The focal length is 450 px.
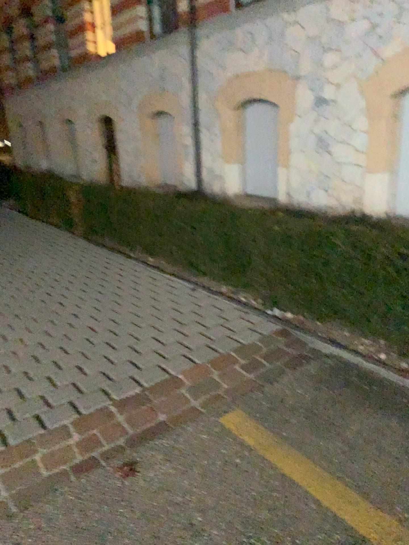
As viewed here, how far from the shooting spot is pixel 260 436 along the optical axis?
2279mm

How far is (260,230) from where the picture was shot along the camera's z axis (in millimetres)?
3646

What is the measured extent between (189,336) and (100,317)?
91 cm

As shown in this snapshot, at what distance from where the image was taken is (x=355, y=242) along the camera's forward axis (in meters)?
2.88

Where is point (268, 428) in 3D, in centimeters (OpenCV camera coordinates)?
(34, 85, 238)

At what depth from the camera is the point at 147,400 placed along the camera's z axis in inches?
104

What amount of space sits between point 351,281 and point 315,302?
407 millimetres

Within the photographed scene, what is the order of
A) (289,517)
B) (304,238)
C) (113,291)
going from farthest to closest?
(113,291) → (304,238) → (289,517)

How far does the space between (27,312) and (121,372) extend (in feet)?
4.89

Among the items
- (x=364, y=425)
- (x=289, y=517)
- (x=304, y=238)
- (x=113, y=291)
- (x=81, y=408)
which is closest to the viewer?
(x=289, y=517)

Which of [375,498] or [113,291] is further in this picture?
[113,291]

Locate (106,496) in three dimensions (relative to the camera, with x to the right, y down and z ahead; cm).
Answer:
(-43, 101, 198)

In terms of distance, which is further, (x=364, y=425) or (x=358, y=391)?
(x=358, y=391)

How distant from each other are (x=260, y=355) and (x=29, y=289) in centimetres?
259

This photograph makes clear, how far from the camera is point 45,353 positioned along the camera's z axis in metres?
3.29

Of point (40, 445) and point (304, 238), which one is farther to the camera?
point (304, 238)

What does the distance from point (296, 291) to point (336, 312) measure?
38 centimetres

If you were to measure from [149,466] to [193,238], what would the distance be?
2.53 m

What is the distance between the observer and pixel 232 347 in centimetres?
320

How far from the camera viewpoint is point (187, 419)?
2469mm

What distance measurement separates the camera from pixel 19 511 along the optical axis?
6.34 ft

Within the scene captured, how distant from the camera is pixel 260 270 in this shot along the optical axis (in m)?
3.69

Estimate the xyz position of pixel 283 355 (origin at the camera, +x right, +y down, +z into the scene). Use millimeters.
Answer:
(539, 602, 3043)
